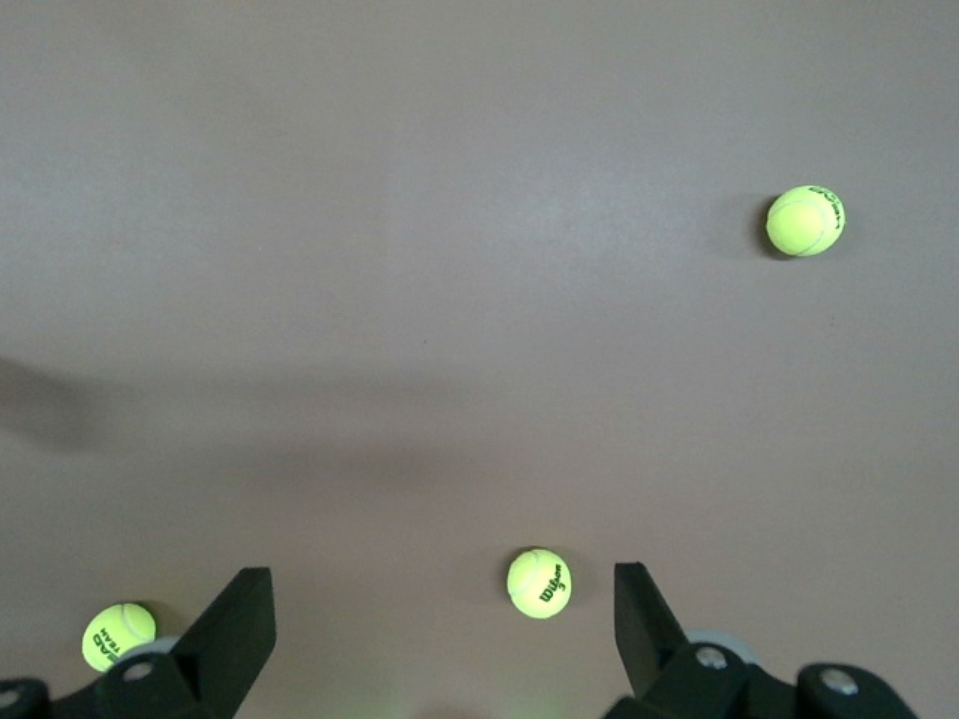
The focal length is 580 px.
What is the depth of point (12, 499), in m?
0.643
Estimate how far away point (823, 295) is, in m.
0.606
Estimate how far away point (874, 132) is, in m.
0.582
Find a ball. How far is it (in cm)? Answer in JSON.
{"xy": [806, 216], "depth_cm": 54.0}
